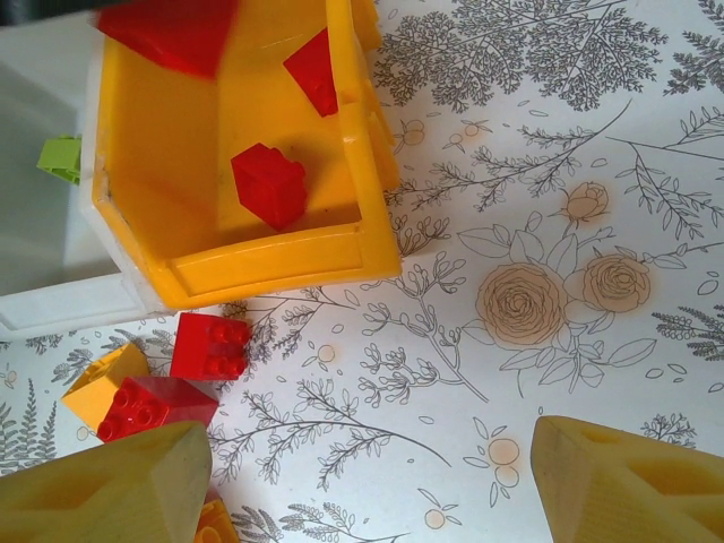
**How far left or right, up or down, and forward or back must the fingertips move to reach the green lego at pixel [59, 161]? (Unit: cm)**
left: 18.6 centimetres, up: 2.0 centimetres, forward: 20.2 centimetres

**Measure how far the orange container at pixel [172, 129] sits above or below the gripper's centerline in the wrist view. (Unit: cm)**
up: 4.2 centimetres

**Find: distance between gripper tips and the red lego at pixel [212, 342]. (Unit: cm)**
14.1 centimetres

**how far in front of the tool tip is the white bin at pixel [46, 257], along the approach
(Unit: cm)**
18.9 centimetres

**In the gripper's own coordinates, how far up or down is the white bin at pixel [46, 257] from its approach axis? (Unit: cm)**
down: 3.8 centimetres

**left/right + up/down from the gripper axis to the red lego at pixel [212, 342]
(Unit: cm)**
left: 7.4 centimetres, down: 4.9 centimetres

